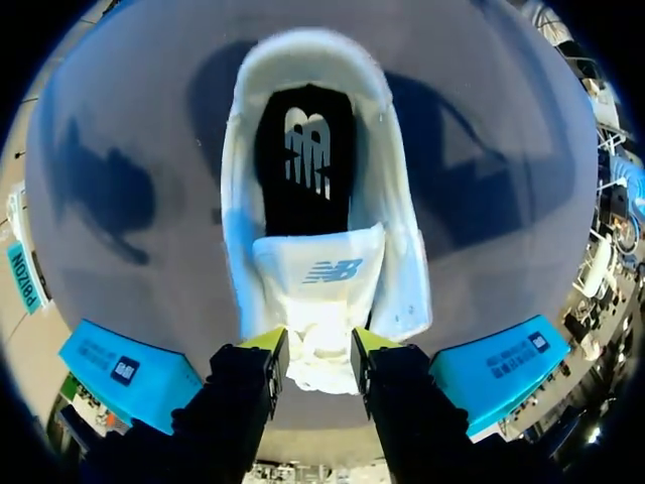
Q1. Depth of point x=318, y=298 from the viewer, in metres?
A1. 0.107 metres.

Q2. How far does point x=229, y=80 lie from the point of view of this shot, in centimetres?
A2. 12.6 centimetres.

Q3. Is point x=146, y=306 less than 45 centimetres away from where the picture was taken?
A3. Yes.

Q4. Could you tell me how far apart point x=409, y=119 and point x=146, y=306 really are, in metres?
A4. 0.380 metres.

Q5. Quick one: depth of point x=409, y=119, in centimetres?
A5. 14.8 centimetres.

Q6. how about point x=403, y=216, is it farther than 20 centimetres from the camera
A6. No.

